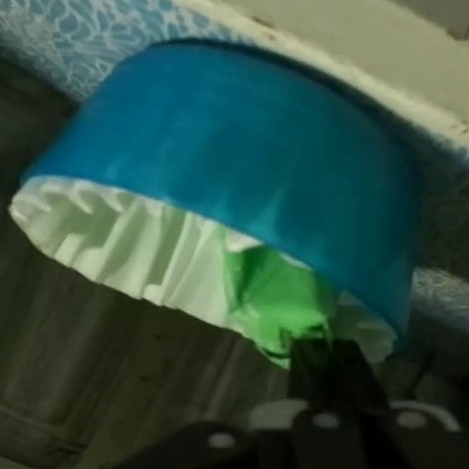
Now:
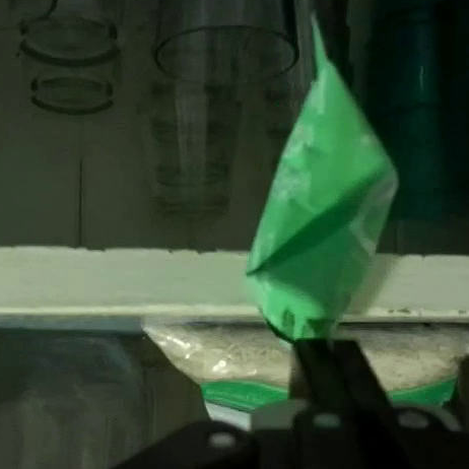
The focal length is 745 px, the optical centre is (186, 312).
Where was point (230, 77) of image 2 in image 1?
out of view
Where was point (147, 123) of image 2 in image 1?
out of view
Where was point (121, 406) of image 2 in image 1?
out of view
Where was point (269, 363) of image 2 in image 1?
out of view
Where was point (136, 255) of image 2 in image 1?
out of view
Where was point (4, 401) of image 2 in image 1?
out of view
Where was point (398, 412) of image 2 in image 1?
on the gripper
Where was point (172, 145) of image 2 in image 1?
out of view
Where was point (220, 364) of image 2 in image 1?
out of view
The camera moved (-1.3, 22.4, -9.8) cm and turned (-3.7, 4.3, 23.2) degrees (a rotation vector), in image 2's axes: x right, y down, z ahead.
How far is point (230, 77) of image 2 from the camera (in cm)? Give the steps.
Same point in image 1: out of view, so can't triangulate
Estimated depth: about 47.7 cm
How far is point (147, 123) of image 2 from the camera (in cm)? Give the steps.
Same point in image 1: out of view, so can't triangulate
Estimated depth: about 53.2 cm
